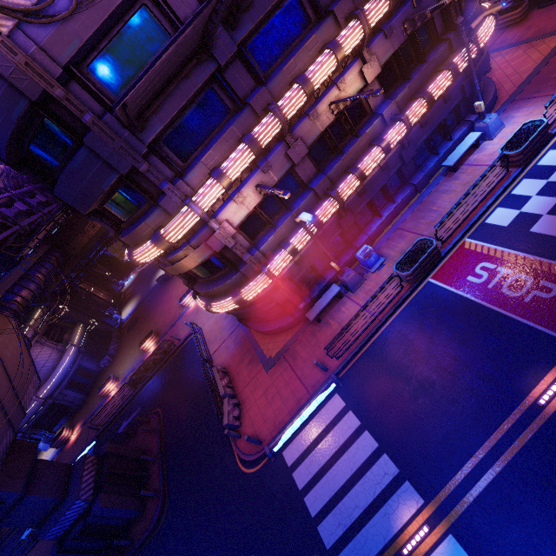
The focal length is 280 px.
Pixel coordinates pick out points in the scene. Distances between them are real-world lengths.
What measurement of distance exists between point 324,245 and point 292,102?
277 inches

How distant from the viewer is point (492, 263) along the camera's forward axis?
466 inches

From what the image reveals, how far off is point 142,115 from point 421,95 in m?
12.8

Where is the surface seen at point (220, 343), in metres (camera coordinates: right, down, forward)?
(-4.38, 4.97, 21.06)

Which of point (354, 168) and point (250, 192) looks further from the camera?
point (354, 168)

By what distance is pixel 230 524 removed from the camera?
1261cm

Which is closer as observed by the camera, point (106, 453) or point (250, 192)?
point (250, 192)

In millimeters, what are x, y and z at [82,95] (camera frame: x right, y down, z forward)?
(-6673, -6199, 9469)

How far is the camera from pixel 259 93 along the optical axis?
11148mm

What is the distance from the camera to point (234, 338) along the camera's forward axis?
66.4ft

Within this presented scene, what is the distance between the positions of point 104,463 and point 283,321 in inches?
550

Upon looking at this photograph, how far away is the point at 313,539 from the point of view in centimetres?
1027

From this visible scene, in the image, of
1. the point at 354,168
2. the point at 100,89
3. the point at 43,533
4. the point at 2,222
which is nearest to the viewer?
the point at 100,89

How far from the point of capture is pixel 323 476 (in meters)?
11.3

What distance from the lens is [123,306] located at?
44312 millimetres

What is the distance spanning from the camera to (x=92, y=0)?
26.7 ft

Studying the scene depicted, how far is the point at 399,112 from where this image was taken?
14.1 m

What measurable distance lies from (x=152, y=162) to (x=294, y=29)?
8092 mm

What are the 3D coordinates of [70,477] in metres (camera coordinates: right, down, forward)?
(-11.70, 11.26, 15.70)

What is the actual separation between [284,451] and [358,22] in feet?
60.8

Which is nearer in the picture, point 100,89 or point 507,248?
point 100,89

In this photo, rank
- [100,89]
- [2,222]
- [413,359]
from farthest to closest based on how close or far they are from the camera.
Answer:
[2,222], [413,359], [100,89]

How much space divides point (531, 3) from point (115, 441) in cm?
4724
